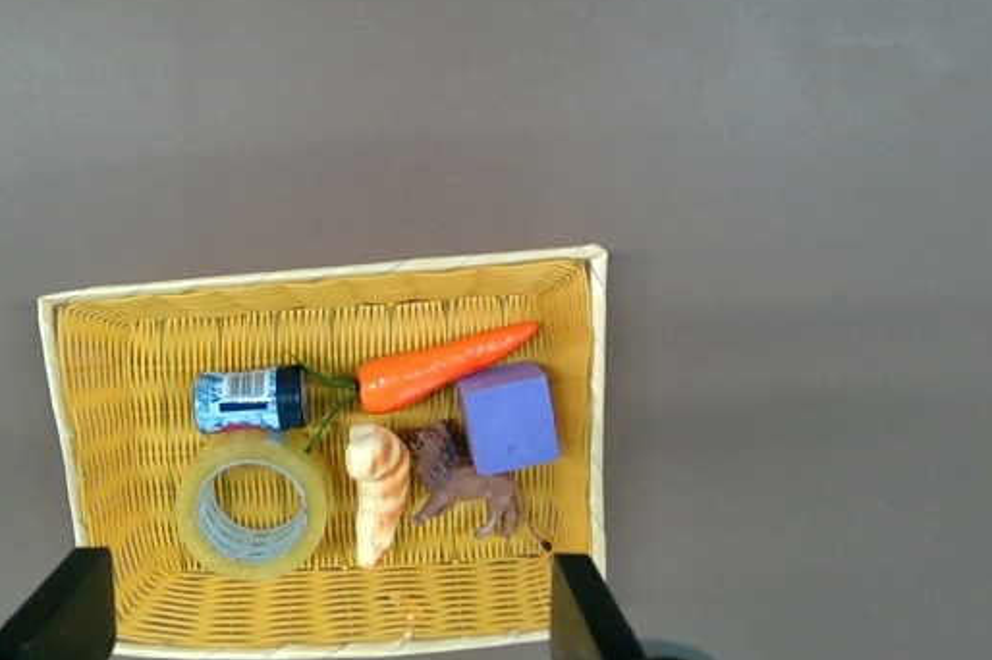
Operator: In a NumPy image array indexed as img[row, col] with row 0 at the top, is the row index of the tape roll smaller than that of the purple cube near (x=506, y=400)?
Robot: No
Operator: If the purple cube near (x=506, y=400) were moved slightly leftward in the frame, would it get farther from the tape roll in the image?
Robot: No
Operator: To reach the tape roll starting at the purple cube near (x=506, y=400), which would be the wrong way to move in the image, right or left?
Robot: Right
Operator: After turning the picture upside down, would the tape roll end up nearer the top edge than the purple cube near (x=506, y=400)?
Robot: Yes
